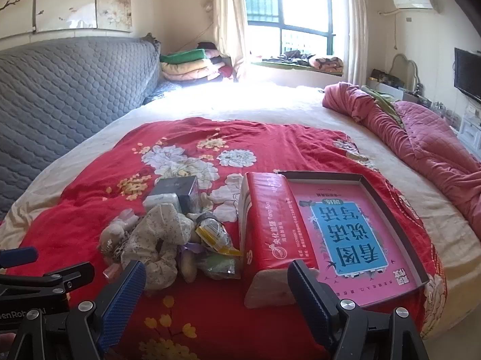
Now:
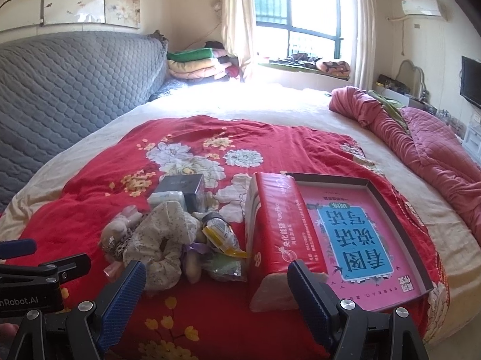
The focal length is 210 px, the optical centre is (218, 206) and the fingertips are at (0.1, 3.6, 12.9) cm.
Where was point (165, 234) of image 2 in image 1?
[161, 236]
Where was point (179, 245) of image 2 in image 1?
[174, 246]
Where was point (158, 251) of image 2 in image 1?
[154, 252]
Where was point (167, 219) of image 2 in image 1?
[161, 221]
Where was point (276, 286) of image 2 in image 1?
[268, 282]
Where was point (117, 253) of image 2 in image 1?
[115, 255]
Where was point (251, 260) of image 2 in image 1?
[244, 258]
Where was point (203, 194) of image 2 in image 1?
[197, 195]
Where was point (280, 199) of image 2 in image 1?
[271, 197]
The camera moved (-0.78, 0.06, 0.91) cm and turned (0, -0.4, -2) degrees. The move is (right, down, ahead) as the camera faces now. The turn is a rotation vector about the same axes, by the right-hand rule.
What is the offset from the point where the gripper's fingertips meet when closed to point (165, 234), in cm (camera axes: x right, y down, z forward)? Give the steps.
Match in image 1: (161, 236)
Lens distortion: small
Without the rotation = (161, 236) rotated by (0, 0.4, 2) degrees = (162, 234)
Shift in x = 162 - 165 = -3 px, too small to triangulate
Estimated depth ~ 23.3 cm
Right of the camera ~ -6.0 cm
Down from the camera ~ 3.3 cm
Offset = (right, down, depth) - fingertips = (-6.0, 3.3, 23.3) - (0.1, 3.6, 12.9) = (-6.1, -0.3, 10.4) cm
Would closing now pinch that exact spot? no
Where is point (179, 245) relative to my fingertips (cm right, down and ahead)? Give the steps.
Match in image 1: (174, 246)
Lens distortion: small
Without the rotation = (174, 246) rotated by (0, 0.4, 2) degrees = (174, 244)
Shift in x = 174 - 179 = -5 px, too small to triangulate
Estimated depth ~ 24.9 cm
Right of the camera ~ -4.7 cm
Down from the camera ~ 4.8 cm
Offset = (right, down, depth) - fingertips = (-4.7, 4.8, 24.9) - (0.1, 3.6, 12.9) = (-4.8, 1.2, 12.0) cm
Would closing now pinch that exact spot? no
